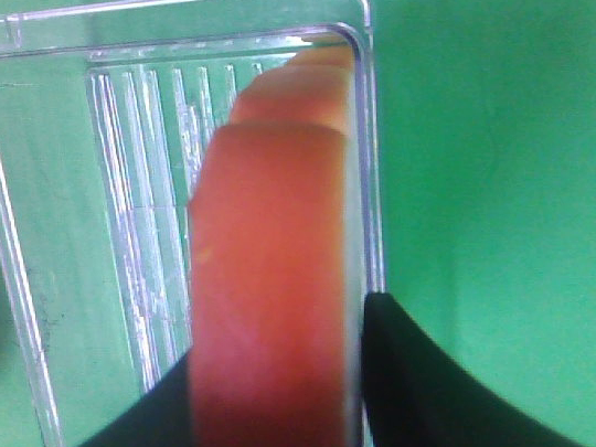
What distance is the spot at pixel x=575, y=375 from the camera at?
Estimated at 7.7 inches.
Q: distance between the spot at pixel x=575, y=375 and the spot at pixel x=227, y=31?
Looks like 6.8 inches.
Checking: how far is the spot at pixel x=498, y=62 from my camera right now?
6.7 inches.
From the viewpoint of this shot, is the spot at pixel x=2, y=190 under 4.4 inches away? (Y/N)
N
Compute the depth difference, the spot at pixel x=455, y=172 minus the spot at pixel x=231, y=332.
The gap is 4.7 inches.
